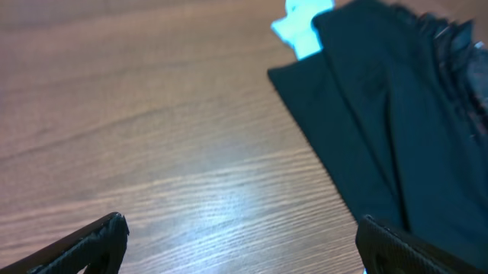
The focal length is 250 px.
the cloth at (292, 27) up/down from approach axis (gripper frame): up by 6.4 centimeters
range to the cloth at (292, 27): 46.3 centimeters
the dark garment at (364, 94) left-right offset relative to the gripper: right by 18.0 centimeters
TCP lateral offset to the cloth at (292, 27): right by 9.2 centimeters
